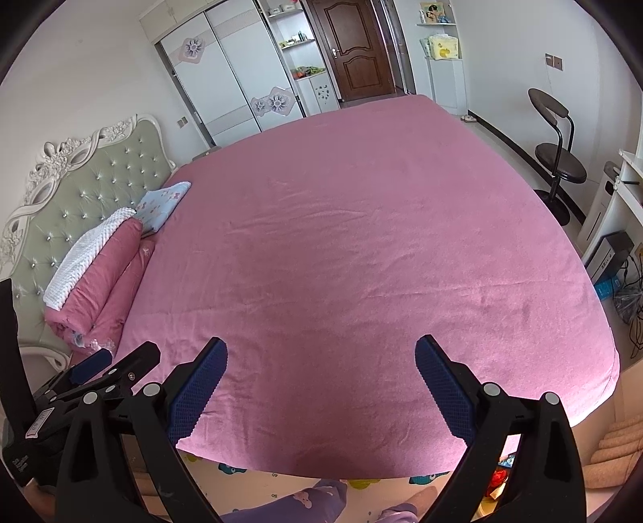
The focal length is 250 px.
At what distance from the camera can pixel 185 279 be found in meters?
0.803

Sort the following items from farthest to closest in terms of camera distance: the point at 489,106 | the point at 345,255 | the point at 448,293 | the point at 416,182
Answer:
the point at 489,106, the point at 416,182, the point at 345,255, the point at 448,293

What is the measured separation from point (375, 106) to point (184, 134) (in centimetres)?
196.5

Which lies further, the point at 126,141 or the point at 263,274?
the point at 126,141

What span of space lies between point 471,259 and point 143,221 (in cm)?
159.1

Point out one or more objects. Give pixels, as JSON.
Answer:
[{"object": "black stool", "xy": [558, 161]}]

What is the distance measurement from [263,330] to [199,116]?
2.759 meters

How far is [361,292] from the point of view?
54.4 cm

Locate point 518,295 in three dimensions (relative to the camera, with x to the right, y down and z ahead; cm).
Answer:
(42.2, 5.5, 40.1)

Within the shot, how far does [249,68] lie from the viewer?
1817mm

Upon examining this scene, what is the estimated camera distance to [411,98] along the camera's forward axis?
1.275m

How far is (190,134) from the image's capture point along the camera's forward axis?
2140 millimetres

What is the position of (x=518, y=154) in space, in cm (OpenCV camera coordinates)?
(171.5, -100.0, 145.1)

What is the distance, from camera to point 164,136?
174.2cm

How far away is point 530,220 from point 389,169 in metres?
0.509

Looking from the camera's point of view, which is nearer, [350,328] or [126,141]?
[350,328]

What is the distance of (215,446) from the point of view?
40.0cm

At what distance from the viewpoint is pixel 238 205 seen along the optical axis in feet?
3.179
